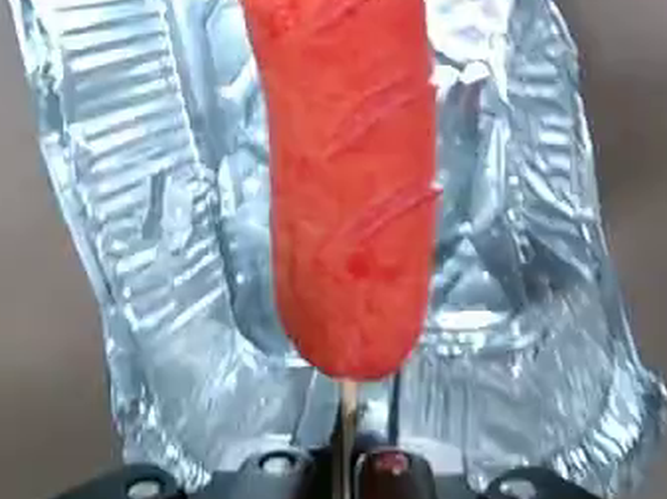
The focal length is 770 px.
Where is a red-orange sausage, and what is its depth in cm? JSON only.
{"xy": [323, 66], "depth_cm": 10.5}
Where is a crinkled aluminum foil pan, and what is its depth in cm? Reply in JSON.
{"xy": [99, 103], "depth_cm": 22.3}
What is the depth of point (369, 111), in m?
0.108
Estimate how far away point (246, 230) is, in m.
0.254
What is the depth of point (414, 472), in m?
0.106
